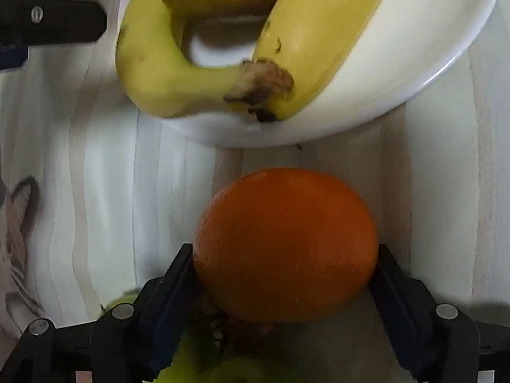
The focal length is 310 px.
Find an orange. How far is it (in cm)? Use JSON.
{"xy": [284, 251], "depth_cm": 8.2}
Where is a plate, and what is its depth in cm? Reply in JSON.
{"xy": [452, 29], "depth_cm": 8.6}
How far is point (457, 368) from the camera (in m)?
0.051
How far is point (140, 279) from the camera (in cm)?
14.0
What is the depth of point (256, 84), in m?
0.088
